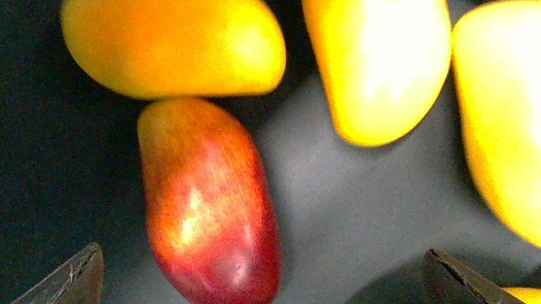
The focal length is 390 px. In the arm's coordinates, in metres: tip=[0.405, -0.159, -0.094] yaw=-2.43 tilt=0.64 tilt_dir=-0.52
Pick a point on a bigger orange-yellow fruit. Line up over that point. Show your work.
Bigger orange-yellow fruit: pixel (155, 33)
Where the gripper would land: (292, 230)
Error right in the image ~ -0.059 m
Error up in the image ~ 0.091 m
Image right, in the arm's axes = (cos(yaw), sin(yaw)) = (cos(-2.43), sin(-2.43)) = (-0.757, -0.653)
Image up, in the arm's axes = (-sin(yaw), cos(yaw)) = (0.653, -0.757)
Move = error right * image right + error up * image up = -0.059 * (-0.757, -0.653) + 0.091 * (0.653, -0.757) = (0.104, -0.030) m
New position = tip + move = (0.405, -0.159) + (0.104, -0.030) = (0.509, -0.189) m
Length of the move = sqrt(0.104**2 + (-0.030)**2) = 0.108 m
Already lined up (within 0.02 m)? 0.108 >= 0.02, so no
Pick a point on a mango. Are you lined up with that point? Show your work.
Mango: pixel (376, 9)
Where the gripper would land: (292, 230)
Error right in the image ~ 0.037 m
Error up in the image ~ 0.097 m
Image right, in the arm's axes = (cos(yaw), sin(yaw)) = (cos(-2.43), sin(-2.43)) = (-0.757, -0.653)
Image up, in the arm's axes = (-sin(yaw), cos(yaw)) = (0.653, -0.757)
Move = error right * image right + error up * image up = 0.037 * (-0.757, -0.653) + 0.097 * (0.653, -0.757) = (0.035, -0.098) m
New position = tip + move = (0.405, -0.159) + (0.035, -0.098) = (0.440, -0.257) m
Length of the move = sqrt(0.035**2 + (-0.098)**2) = 0.104 m
Lined up (within 0.02 m)? 0.104 >= 0.02, so no
